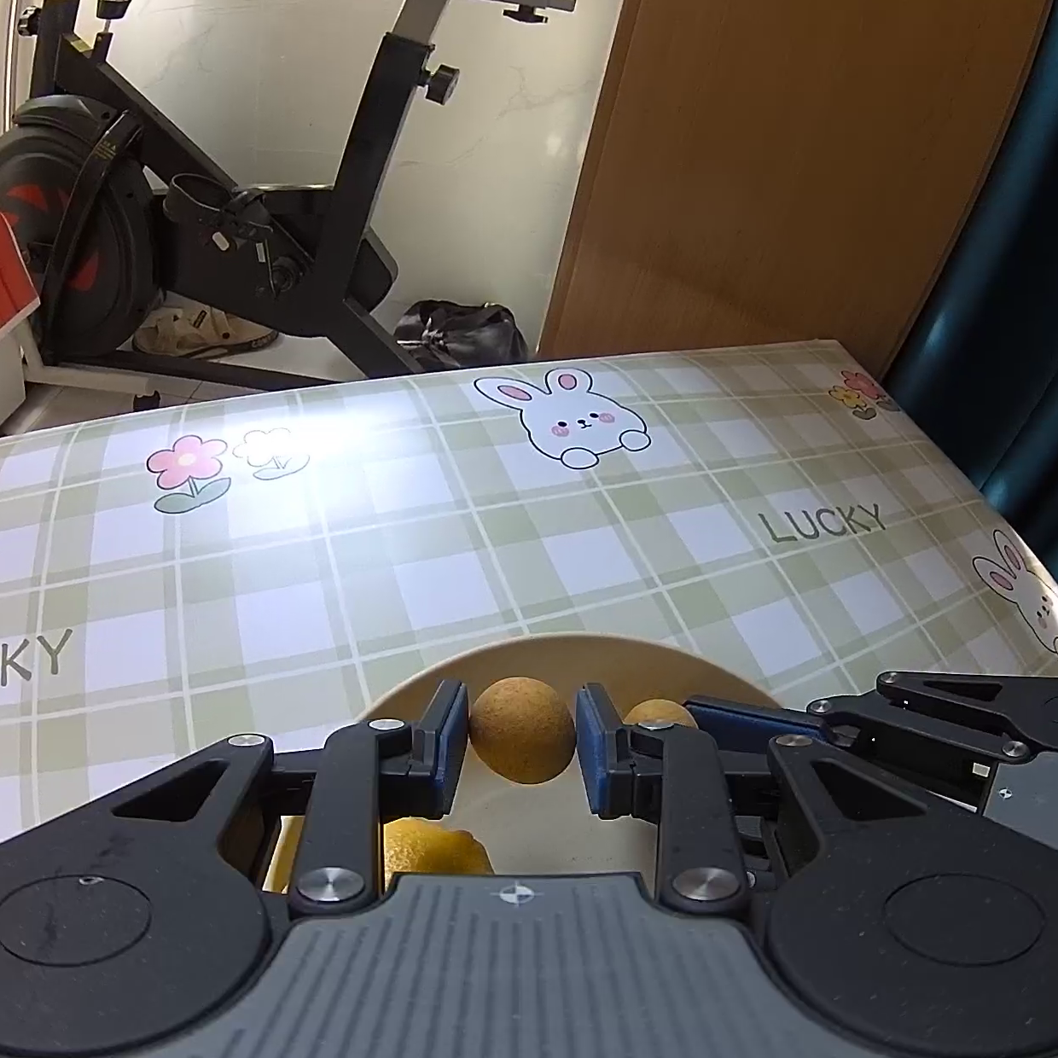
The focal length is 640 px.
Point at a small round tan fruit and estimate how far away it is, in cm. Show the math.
Pixel: (523, 729)
Endpoints: (522, 677), (522, 784)
Size in pixels = 784 − 677 = 107 px
Physical size ≈ 2.6 cm
Distance from the camera = focal length × physical size ÷ size in pixels = 640 × 2.6 ÷ 107 = 15.6 cm
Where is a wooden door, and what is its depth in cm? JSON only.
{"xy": [787, 166], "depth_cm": 38.5}
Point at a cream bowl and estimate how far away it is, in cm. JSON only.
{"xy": [557, 653], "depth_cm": 20.9}
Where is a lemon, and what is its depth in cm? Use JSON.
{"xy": [438, 849], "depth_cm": 13.7}
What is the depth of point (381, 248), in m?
0.849
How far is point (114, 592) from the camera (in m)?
0.221
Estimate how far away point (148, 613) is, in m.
0.219
